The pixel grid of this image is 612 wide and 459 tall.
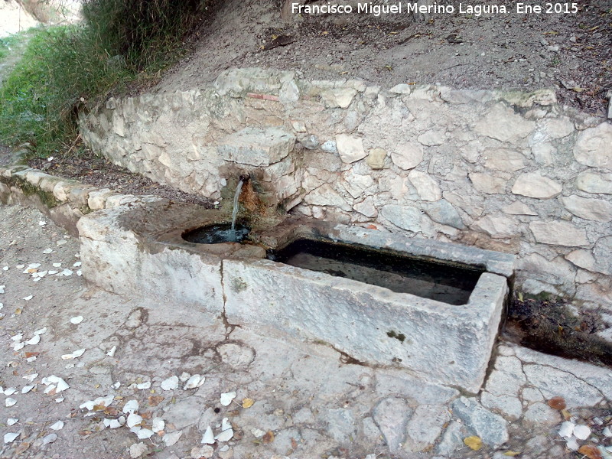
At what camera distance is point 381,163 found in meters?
2.73

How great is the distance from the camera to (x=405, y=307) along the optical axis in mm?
1947

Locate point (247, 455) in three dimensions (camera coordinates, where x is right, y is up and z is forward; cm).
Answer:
(-23, -89, 182)

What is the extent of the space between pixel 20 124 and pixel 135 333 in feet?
10.7

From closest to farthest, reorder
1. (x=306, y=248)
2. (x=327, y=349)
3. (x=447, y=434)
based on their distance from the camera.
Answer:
1. (x=447, y=434)
2. (x=327, y=349)
3. (x=306, y=248)

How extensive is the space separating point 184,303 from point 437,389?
4.75 feet

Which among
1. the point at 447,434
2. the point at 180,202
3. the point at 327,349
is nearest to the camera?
the point at 447,434

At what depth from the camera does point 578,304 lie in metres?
2.44

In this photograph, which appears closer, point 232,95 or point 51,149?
point 232,95

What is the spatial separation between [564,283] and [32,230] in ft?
12.5

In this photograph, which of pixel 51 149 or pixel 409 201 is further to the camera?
pixel 51 149

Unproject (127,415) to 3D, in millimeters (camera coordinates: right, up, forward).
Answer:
(-777, -810, 2016)

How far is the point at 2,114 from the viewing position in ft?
16.0

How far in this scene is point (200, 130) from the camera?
10.9 ft

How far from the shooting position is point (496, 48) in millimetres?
2609

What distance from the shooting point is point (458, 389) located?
200 cm

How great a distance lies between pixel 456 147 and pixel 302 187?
1.02 metres

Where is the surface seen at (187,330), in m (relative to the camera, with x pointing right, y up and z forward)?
(-0.65, -0.55, 2.54)

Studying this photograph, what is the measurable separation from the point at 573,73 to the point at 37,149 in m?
4.34

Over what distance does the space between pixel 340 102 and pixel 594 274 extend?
1.64 metres

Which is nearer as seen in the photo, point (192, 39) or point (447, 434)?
point (447, 434)

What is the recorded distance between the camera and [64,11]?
17.7ft

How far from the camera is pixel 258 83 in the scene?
3010 millimetres
